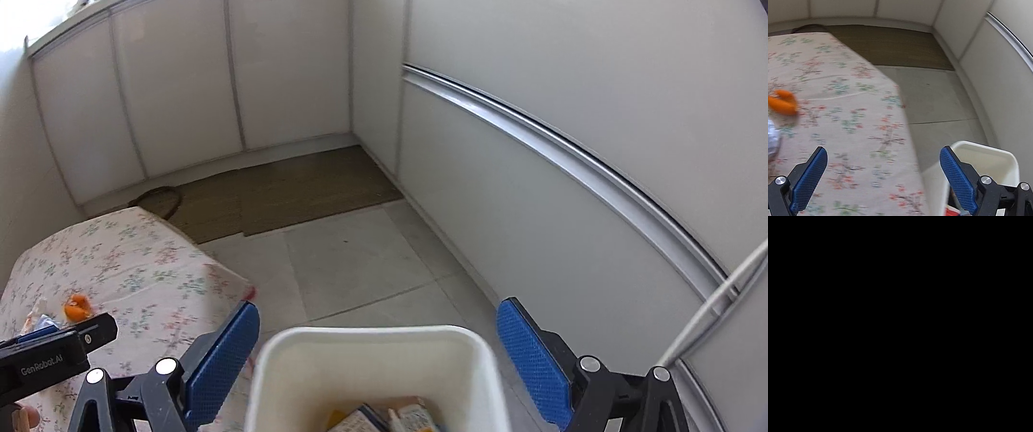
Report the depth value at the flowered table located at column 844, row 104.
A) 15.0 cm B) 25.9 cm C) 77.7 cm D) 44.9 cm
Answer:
B) 25.9 cm
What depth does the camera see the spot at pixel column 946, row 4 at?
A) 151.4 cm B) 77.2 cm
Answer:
B) 77.2 cm
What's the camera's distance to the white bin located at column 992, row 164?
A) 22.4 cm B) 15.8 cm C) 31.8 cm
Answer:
C) 31.8 cm
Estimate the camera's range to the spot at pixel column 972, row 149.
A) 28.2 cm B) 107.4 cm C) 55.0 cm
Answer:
A) 28.2 cm
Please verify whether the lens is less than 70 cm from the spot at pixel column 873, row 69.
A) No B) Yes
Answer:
B) Yes
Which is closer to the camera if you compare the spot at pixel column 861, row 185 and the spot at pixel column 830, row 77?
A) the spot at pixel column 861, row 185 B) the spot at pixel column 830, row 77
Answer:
A) the spot at pixel column 861, row 185
